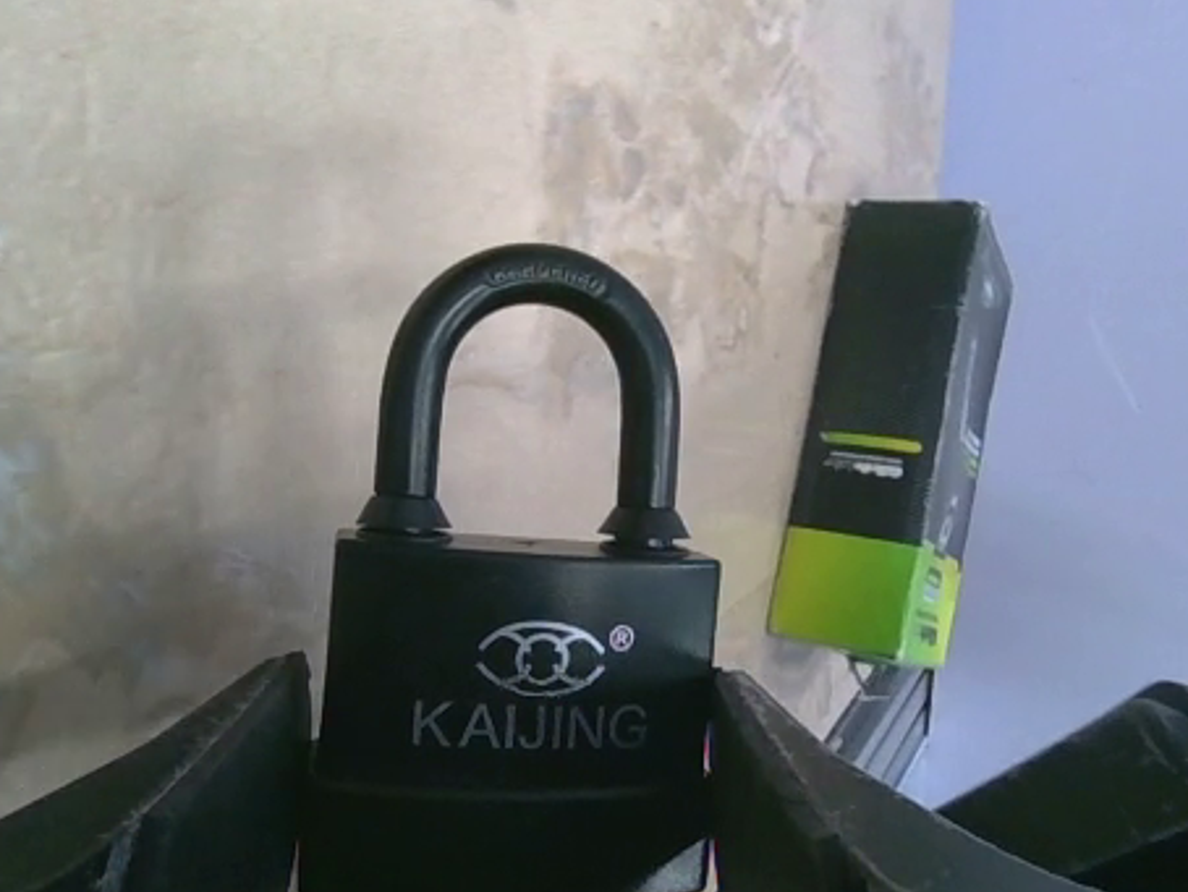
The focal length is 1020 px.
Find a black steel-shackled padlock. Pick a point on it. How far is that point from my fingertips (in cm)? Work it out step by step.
Where the fingertips would meet: pixel (507, 695), depth ~ 14.8 cm
Black steel-shackled padlock: pixel (508, 754), depth ~ 13.0 cm
Ahead = object depth - fingertip depth = 13.0 - 14.8 = -1.8 cm
Right of the fingertips ~ 0.1 cm
Down from the fingertips ~ 0.5 cm
Distance = sqrt(ahead**2 + right**2 + down**2) = sqrt((-1.8)**2 + 0.1**2 + 0.5**2) = 1.9 cm
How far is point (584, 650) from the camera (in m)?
0.131
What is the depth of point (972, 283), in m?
0.399
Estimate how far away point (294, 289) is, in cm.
17.6
